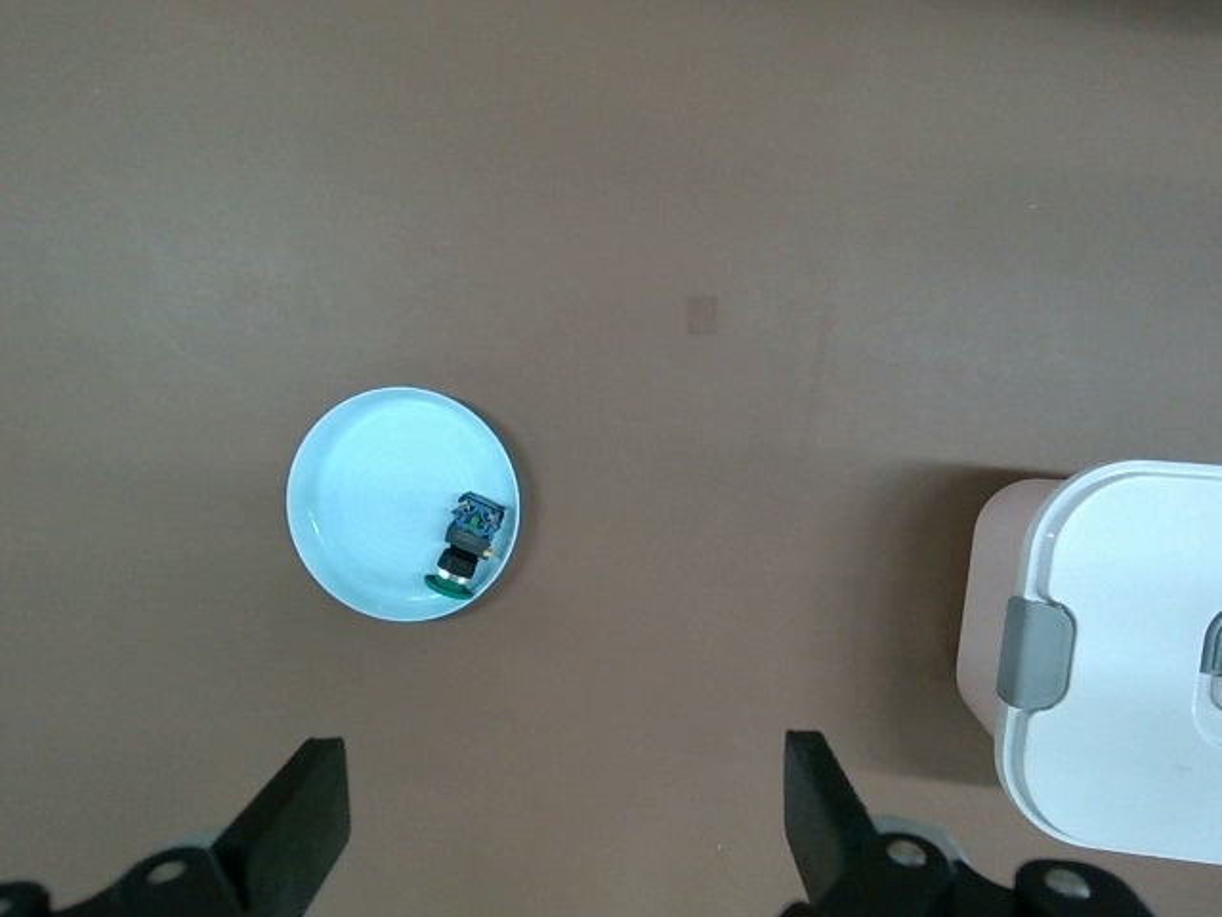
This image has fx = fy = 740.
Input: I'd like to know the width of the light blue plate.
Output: Approx. 7.3 in
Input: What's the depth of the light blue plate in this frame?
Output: Approx. 23.5 in
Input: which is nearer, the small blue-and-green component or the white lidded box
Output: The white lidded box
